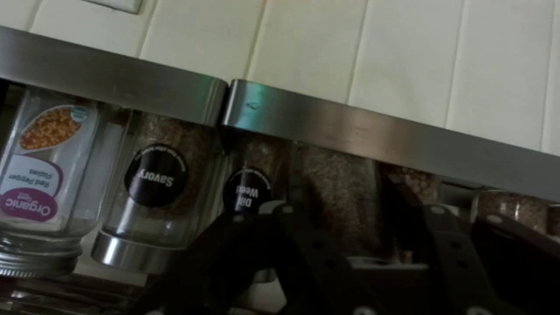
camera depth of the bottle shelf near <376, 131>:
6.4 inches
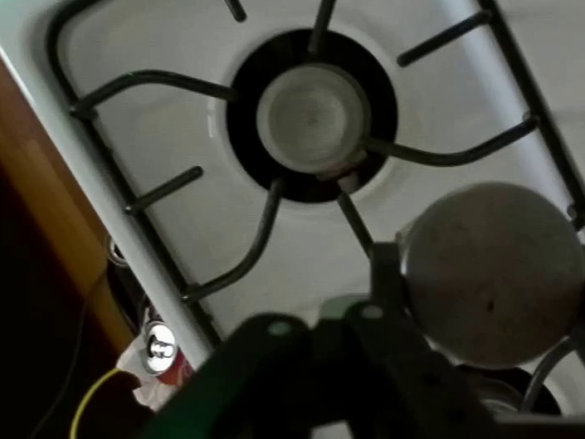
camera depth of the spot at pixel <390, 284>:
5.4 inches
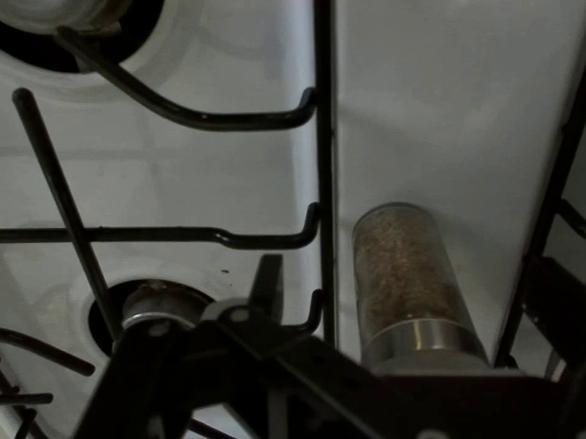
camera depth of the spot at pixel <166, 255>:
10.9 inches
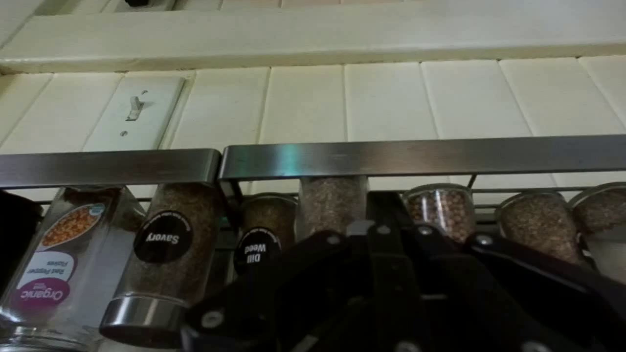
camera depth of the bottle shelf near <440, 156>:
7.9 inches
